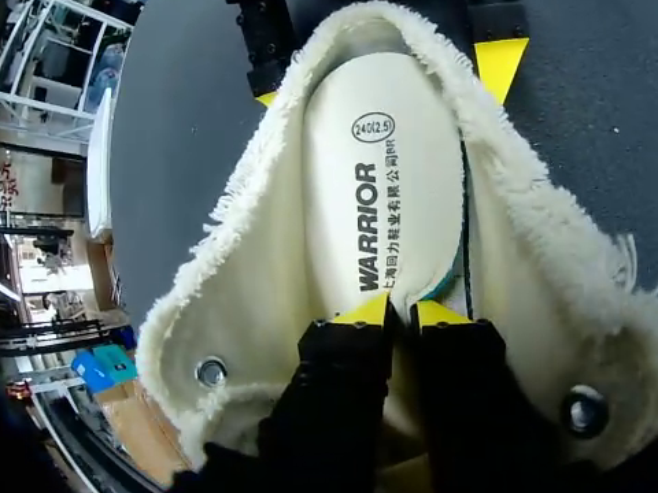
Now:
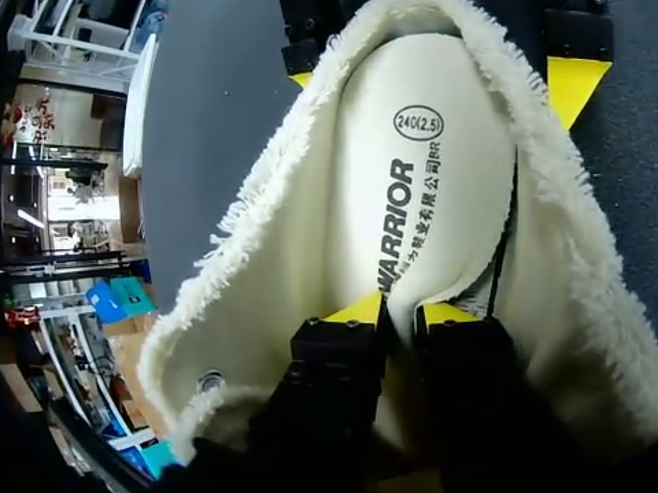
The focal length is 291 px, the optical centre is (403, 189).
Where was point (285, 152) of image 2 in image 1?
[264, 150]
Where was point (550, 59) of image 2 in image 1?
[476, 46]
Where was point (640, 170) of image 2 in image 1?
[577, 132]
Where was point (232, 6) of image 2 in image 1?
[191, 45]
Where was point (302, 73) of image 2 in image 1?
[267, 93]
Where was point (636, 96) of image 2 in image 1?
[562, 71]
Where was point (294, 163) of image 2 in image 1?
[273, 158]
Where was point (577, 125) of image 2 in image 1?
[510, 101]
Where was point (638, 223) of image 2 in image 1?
[584, 178]
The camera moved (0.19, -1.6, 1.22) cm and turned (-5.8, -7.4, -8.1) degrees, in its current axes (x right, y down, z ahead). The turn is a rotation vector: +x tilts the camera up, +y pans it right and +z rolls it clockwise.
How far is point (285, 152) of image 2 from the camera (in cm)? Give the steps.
Same point in image 1: (264, 150)
Lens distortion: too large to triangulate
Estimated depth ≈ 7.7 cm
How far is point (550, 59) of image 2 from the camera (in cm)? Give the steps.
Same point in image 1: (476, 46)
Lens distortion: too large to triangulate
Estimated depth ≈ 7.0 cm
